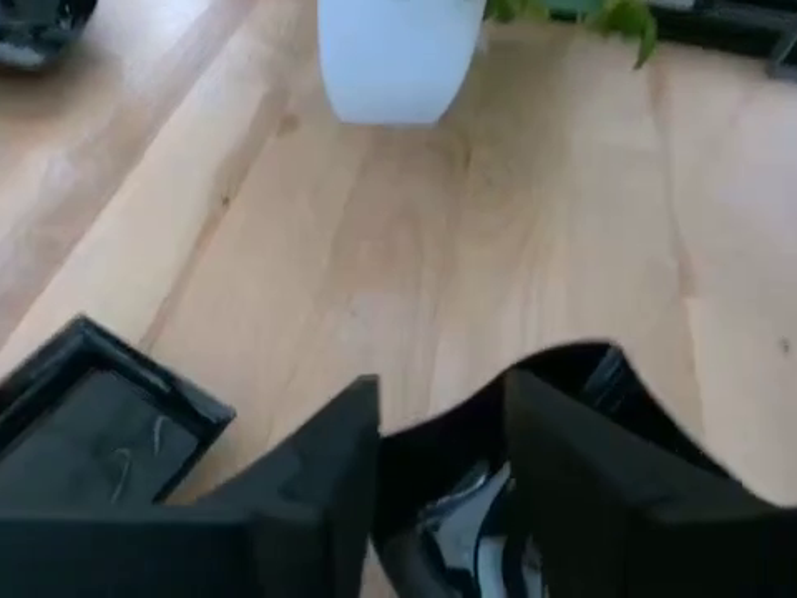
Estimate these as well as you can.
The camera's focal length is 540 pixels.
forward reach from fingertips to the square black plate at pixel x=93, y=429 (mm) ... 34
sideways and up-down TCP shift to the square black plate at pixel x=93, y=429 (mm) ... 94 left; 32 down
